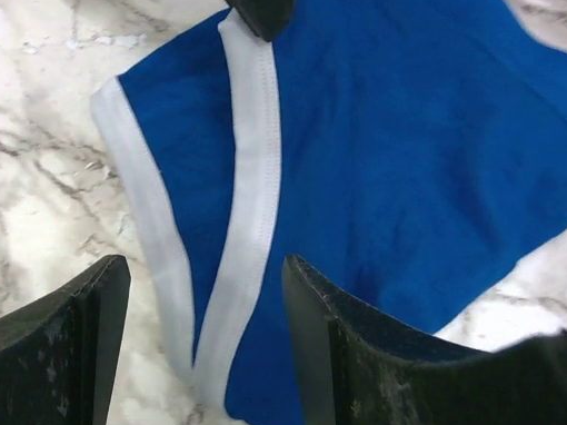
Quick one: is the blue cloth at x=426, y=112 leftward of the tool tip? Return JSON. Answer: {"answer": false}
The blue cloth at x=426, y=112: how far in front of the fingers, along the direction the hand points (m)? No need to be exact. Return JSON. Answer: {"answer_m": 0.07}
